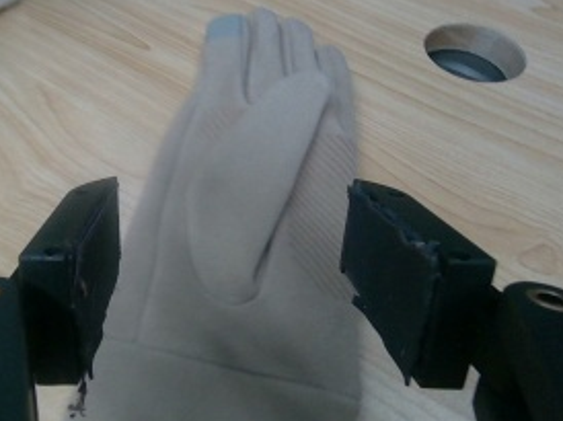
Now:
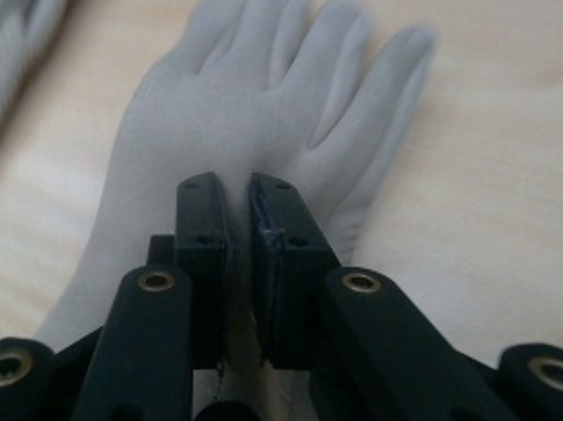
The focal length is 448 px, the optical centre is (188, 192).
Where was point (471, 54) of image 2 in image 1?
out of view
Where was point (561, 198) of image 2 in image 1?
out of view
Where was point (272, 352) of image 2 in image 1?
on the gripper
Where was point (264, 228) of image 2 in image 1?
on the gripper
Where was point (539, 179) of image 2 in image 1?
out of view
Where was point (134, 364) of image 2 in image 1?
on the gripper
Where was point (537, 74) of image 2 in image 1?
out of view
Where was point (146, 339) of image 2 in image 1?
on the gripper
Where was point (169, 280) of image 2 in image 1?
on the gripper
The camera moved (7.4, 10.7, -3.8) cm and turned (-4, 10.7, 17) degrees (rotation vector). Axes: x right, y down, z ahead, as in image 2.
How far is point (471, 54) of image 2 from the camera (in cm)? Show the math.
Same point in image 1: out of view, so can't triangulate
Depth ≈ 17.7 cm
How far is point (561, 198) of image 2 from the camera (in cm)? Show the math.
Same point in image 1: out of view, so can't triangulate
Depth ≈ 14.2 cm
